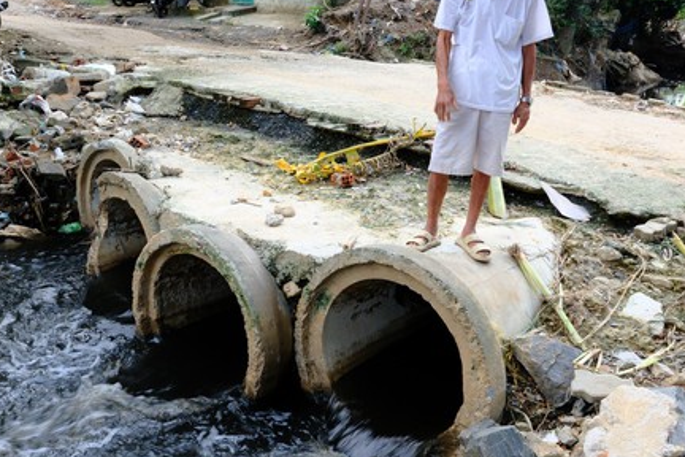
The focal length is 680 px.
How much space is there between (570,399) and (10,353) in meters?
3.21

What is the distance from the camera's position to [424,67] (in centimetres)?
1048

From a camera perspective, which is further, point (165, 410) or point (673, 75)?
point (673, 75)

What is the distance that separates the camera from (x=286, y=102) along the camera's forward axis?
20.9 feet

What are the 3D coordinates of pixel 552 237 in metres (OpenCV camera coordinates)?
(1.18, 0.05, 4.05)

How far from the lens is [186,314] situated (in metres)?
4.70

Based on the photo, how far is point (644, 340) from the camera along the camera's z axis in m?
3.37

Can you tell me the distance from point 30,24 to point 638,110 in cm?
1092

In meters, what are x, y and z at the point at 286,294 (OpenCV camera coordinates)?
(-0.31, 0.36, 3.75)

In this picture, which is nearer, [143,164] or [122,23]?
[143,164]

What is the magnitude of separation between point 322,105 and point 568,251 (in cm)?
305

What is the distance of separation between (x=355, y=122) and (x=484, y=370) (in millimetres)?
3177

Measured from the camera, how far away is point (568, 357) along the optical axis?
10.3 feet

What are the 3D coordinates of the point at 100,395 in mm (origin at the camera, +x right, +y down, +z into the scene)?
(-1353, 938, 3729)

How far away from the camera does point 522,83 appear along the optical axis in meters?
3.33

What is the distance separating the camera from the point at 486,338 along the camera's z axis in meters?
2.95

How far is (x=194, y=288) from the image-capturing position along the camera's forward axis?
15.5ft

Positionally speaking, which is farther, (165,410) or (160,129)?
(160,129)

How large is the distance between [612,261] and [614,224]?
1.55ft

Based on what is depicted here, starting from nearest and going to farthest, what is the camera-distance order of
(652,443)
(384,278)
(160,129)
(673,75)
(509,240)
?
(652,443)
(384,278)
(509,240)
(160,129)
(673,75)

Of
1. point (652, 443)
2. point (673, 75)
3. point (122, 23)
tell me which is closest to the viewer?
point (652, 443)

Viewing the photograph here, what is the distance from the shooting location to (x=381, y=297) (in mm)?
4082

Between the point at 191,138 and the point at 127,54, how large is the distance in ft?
13.3
